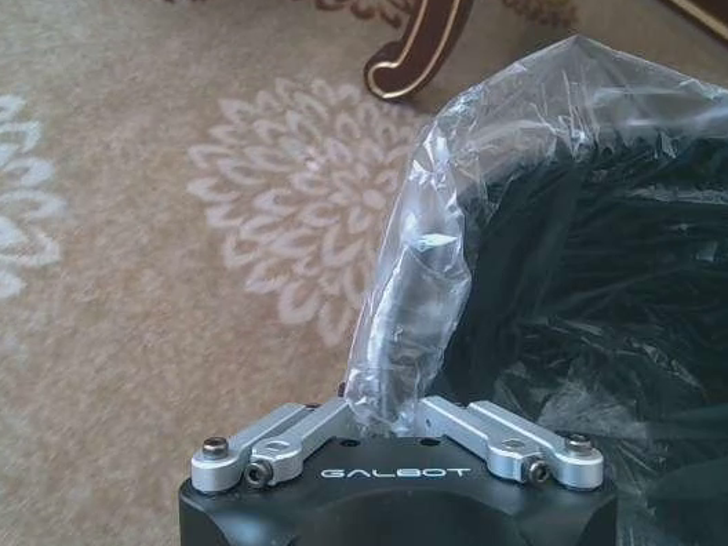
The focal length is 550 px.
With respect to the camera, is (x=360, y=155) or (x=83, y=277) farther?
(x=360, y=155)

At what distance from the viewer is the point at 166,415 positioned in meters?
0.460

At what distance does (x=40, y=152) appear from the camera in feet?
1.773

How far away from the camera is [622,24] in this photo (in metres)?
1.330

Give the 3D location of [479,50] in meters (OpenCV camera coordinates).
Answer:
(0.210, -0.408, 0.991)

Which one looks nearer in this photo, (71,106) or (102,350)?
(102,350)

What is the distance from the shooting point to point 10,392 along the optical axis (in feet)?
1.385

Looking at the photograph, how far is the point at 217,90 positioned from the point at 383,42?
33.3 cm

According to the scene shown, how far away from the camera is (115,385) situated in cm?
45.6

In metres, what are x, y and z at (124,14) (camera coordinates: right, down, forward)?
(-0.311, -0.336, 0.689)

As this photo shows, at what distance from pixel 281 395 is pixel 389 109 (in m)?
0.472

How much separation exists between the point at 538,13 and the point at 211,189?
36.50 inches

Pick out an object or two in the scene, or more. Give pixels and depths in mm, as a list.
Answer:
- curved table leg (437, 11): 685 mm

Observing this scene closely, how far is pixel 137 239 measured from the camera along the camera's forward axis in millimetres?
533

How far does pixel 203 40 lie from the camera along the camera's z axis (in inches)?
28.38

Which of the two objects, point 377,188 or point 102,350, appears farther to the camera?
point 377,188

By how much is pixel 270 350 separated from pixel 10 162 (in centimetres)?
31.8

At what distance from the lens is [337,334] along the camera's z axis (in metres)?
0.568
